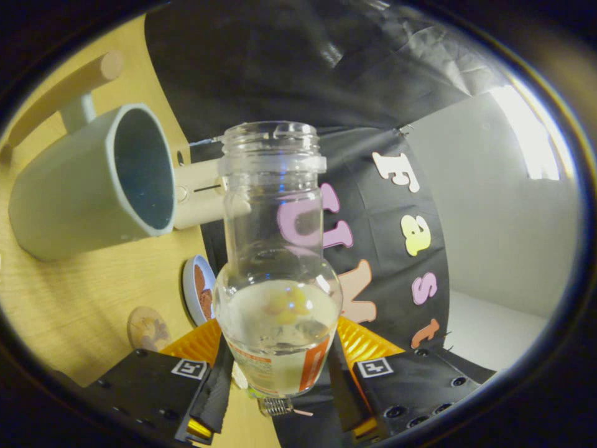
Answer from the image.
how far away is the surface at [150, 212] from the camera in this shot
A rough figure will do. 10 cm
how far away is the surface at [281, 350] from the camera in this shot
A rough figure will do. 7 cm
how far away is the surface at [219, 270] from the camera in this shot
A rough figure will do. 75 cm
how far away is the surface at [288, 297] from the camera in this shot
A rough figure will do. 8 cm
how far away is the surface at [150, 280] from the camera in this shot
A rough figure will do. 20 cm
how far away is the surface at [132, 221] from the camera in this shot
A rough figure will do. 6 cm
